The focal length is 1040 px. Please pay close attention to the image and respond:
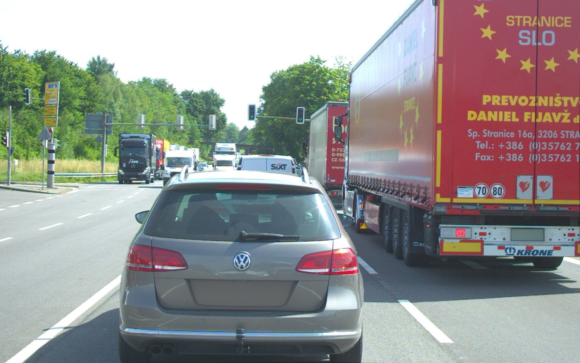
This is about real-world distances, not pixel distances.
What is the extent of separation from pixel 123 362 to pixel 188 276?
1012 millimetres

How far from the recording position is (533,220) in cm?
1636

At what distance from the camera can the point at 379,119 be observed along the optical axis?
2113cm

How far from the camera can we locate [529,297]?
12788 millimetres

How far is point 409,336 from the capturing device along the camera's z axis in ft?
30.7

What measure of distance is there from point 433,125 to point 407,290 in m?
2.34

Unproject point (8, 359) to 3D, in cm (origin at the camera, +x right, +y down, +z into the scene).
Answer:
(-218, 140, 804)

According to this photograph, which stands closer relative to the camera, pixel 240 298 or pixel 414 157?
pixel 240 298

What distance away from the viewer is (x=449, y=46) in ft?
42.3

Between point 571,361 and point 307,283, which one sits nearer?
point 307,283

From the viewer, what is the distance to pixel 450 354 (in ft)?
28.0

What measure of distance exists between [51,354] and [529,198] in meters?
6.85

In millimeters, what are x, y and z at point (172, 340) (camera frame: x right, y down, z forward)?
(-724, 1009, 6482)

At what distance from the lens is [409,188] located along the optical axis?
16149mm

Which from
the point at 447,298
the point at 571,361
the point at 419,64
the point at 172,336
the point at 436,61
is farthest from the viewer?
the point at 419,64

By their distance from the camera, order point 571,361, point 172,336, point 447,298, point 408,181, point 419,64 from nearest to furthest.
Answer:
point 172,336 < point 571,361 < point 447,298 < point 419,64 < point 408,181

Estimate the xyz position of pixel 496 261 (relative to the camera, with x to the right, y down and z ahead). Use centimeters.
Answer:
(284, 113, 1416)

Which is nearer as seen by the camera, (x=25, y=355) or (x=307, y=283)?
(x=307, y=283)

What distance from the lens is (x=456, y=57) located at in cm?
1267

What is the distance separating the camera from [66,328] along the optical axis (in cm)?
945

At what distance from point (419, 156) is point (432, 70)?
154 centimetres

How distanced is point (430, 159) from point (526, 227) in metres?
2.91

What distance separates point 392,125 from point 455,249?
6087mm
